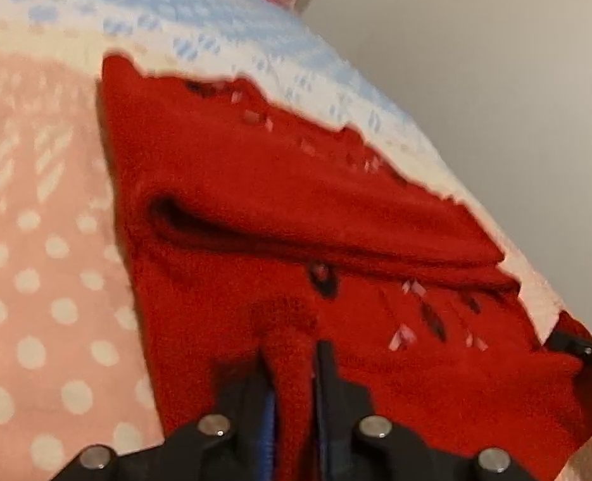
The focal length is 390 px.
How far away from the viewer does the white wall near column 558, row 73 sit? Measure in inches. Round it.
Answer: 48 inches
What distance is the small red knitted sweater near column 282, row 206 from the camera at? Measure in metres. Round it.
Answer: 0.19 metres
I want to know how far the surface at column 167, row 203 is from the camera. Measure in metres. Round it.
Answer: 0.15 metres
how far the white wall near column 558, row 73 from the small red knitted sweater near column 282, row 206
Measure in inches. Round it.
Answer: 64 inches
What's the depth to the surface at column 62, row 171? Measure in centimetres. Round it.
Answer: 15 centimetres
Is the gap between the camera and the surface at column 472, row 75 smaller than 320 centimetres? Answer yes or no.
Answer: Yes
